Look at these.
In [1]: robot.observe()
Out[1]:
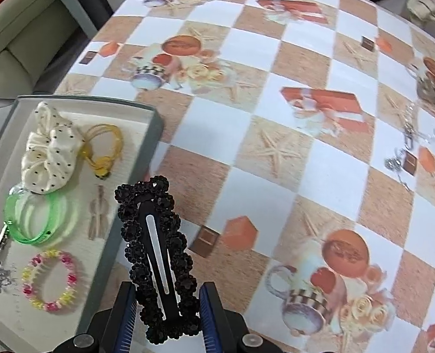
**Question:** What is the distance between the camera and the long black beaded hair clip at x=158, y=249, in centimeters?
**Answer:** 11.7 cm

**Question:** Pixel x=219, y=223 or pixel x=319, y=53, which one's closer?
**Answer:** Pixel x=219, y=223

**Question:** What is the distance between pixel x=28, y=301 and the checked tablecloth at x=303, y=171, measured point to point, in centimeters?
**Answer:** 31.9 cm

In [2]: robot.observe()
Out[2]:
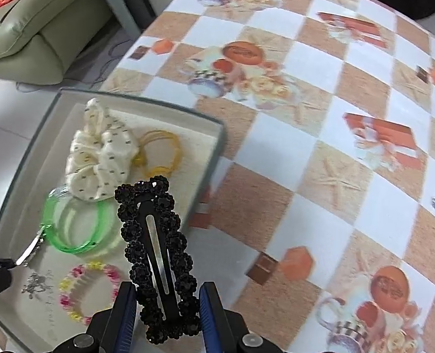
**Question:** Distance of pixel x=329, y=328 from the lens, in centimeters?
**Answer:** 19.7 cm

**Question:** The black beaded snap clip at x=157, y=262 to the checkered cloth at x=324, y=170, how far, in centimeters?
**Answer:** 19.0 cm

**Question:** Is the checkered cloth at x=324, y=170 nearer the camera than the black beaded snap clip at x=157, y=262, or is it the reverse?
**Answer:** The black beaded snap clip

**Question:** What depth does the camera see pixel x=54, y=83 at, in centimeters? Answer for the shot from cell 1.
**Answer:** 104.4 cm

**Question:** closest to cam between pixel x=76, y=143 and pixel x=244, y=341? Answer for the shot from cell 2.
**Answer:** Pixel x=244, y=341

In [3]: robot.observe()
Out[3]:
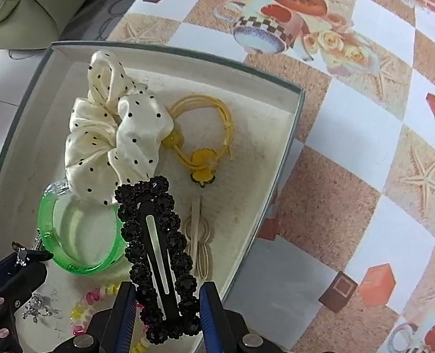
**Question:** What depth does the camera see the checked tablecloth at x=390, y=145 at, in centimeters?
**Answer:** 17.0 cm

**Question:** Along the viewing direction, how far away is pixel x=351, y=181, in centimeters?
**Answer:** 17.0 cm

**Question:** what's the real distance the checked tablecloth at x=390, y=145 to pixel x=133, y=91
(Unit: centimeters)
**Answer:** 18.4 cm

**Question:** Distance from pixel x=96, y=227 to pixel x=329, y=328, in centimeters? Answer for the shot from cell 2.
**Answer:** 23.6 cm

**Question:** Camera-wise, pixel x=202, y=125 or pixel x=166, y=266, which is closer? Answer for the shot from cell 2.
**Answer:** Pixel x=166, y=266

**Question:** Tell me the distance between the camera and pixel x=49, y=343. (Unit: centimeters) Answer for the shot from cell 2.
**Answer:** 20.6 cm

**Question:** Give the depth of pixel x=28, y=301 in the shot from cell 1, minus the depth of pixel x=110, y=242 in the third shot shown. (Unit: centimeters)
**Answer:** 3.6 cm

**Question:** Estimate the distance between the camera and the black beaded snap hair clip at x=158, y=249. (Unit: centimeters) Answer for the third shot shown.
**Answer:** 11.6 cm

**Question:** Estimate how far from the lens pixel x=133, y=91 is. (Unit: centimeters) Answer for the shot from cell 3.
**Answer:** 15.9 cm

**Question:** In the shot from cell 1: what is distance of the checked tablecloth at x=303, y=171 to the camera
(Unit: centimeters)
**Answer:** 24.9 cm

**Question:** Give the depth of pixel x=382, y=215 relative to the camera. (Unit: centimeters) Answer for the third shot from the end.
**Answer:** 23.0 cm

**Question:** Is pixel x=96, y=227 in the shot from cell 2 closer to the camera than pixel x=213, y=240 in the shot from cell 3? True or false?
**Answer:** False

